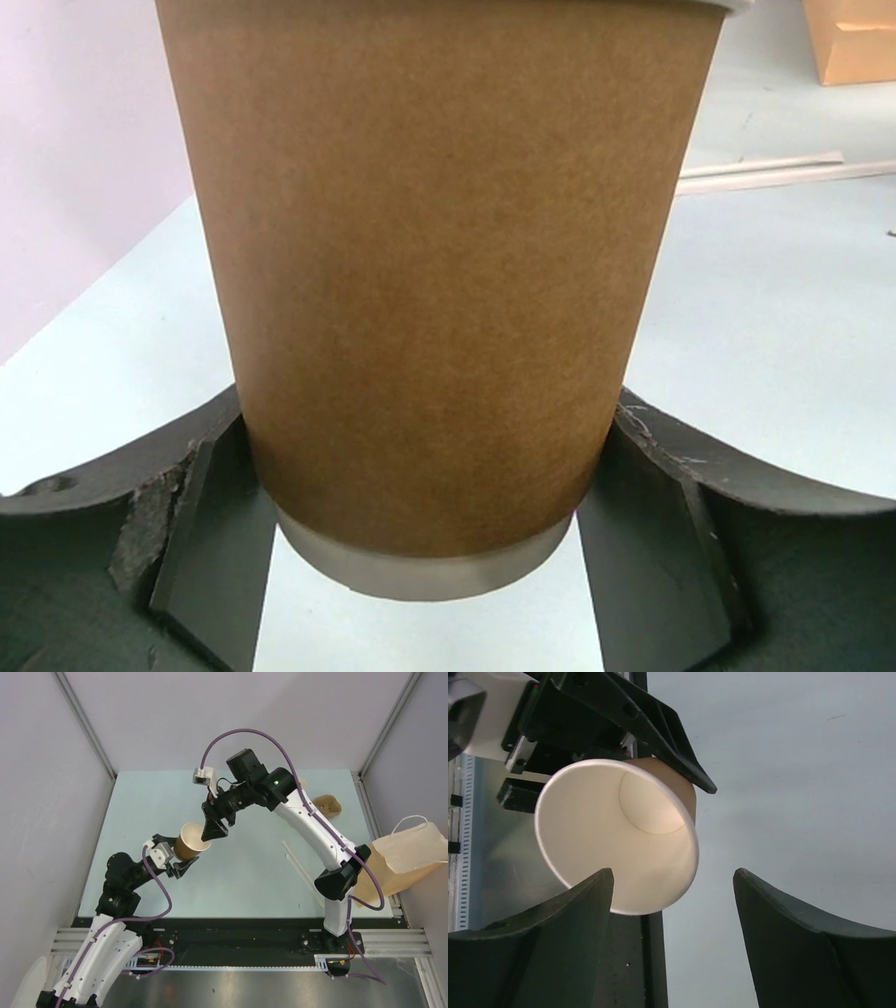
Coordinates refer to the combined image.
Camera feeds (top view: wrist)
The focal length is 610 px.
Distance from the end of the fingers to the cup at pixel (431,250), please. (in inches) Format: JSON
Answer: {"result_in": 3.3}
